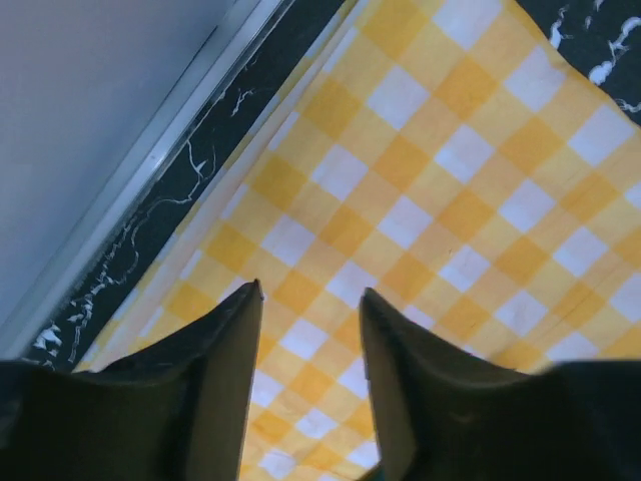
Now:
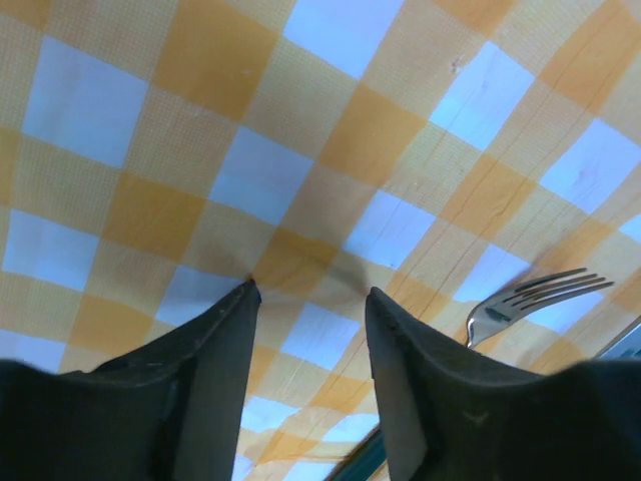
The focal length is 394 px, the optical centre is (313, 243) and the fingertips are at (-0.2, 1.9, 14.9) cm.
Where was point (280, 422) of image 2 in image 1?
[324, 433]
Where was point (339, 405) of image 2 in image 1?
[362, 430]
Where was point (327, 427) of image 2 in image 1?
[351, 447]
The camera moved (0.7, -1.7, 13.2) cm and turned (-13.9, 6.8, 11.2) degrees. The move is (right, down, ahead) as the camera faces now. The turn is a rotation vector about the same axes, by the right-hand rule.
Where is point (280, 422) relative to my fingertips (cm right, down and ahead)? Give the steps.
Match in image 1: (324, 433)
Lens distortion: small
With the camera's turn undone = (324, 433) rotated by (13.9, -6.8, -11.2) degrees = (303, 325)
Shift in y = 325 - 422 = -97 px
Pixels from centre = 325 - 243 = 82 px
Depth = (focal length * move down - pixels from centre * move ahead) / shift = (394 * (-1.7) - 82 * 13.2) / (-97) = (-669.8 - 1082.4) / (-97) = -1752.2 / (-97) = 18.1 cm
Right of the camera = (x - centre x) * depth / focal length = (280 - 313) * 18.1 / 394 = -1.5 cm
Down from the camera = (y - centre y) * depth / focal length = (422 - 243) * 18.1 / 394 = 8.2 cm
Offset = (right, down, depth) - fingertips = (-1.5, 8.2, 18.1) - (-0.2, 1.9, 14.9) = (-1.3, 6.3, 3.2) cm
Is that point where the fingertips would close? no
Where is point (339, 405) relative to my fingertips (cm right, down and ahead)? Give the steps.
Match in image 1: (362, 430)
Lens distortion: small
With the camera's turn undone = (362, 430) rotated by (13.9, -6.8, -11.2) degrees = (337, 315)
Shift in y = 315 - 405 = -90 px
Pixels from centre = 315 - 243 = 72 px
Depth = (focal length * move down - pixels from centre * move ahead) / shift = (394 * (-1.7) - 72 * 13.2) / (-90) = (-669.8 - 950.4) / (-90) = -1620.2 / (-90) = 18.0 cm
Right of the camera = (x - centre x) * depth / focal length = (339 - 313) * 18.0 / 394 = 1.2 cm
Down from the camera = (y - centre y) * depth / focal length = (405 - 243) * 18.0 / 394 = 7.4 cm
Offset = (right, down, depth) - fingertips = (1.2, 7.4, 18.0) - (-0.2, 1.9, 14.9) = (1.4, 5.5, 3.1) cm
Is that point where the fingertips would close? no
